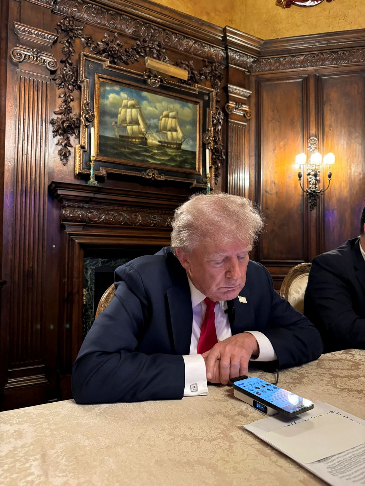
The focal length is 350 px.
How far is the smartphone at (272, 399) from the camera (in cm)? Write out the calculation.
Edges: (231, 380), (302, 413)
Physical size across the line of sight ~ 21.7 cm
Apparent size = sqrt((302 - 231)**2 + (413 - 380)**2) = 78 px
Depth = focal length * physical size / apparent size = 350 * 21.7 / 78 = 97.4 cm
